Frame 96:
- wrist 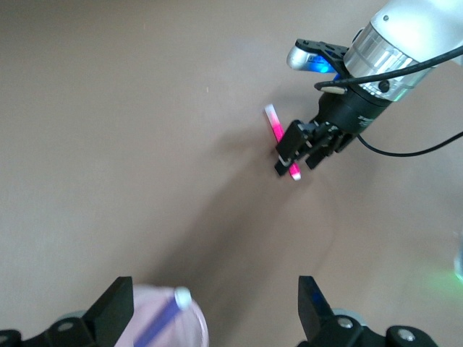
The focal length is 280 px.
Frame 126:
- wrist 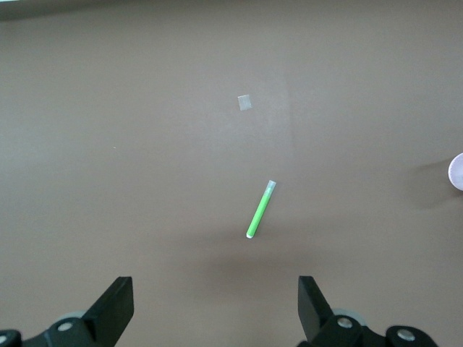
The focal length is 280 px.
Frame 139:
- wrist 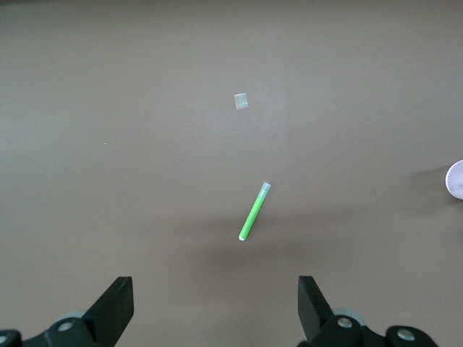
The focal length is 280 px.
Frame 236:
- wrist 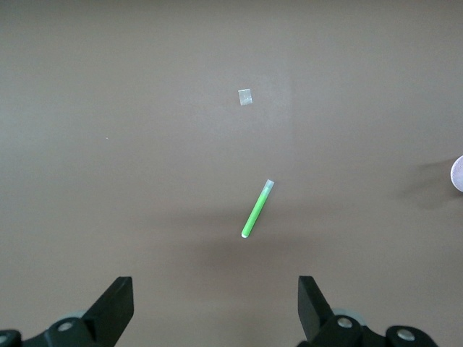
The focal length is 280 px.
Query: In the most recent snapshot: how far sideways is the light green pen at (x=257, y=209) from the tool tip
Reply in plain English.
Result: For the light green pen at (x=257, y=209): 0.059 m to the right.
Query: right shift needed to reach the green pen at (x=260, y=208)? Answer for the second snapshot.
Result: Yes
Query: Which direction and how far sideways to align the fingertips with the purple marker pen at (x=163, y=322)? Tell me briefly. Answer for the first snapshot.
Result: 0.055 m to the left.
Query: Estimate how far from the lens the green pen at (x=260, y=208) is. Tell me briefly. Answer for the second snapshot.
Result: Roughly 0.590 m.
